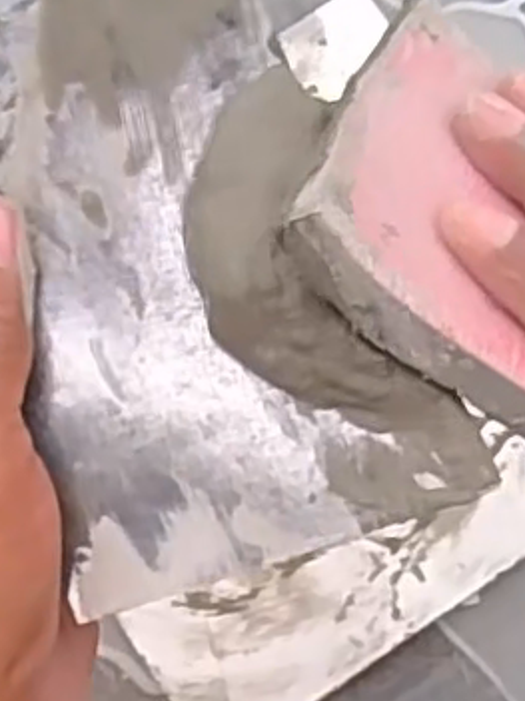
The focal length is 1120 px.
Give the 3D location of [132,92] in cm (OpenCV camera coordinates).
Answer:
(-2.9, -5.7, 24.5)

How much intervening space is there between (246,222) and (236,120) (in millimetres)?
25

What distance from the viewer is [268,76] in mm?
245

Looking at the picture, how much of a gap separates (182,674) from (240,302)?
0.290 metres

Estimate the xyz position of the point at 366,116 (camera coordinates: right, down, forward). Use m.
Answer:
(0.022, -0.050, 0.242)

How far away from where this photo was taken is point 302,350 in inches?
9.13

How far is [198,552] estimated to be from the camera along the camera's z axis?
0.761 feet

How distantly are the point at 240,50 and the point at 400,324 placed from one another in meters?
0.072

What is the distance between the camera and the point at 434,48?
0.271 m

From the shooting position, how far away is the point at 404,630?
0.488 meters

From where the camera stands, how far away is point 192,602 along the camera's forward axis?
48.0 cm

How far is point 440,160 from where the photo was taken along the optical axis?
0.828 feet

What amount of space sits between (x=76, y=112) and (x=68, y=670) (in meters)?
0.122

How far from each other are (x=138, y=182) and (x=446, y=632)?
31.3cm

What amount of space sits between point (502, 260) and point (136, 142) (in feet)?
0.269

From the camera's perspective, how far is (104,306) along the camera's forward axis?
0.804ft

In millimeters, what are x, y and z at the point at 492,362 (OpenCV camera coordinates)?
(45, 2, 227)

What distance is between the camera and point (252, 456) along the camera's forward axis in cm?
23.6
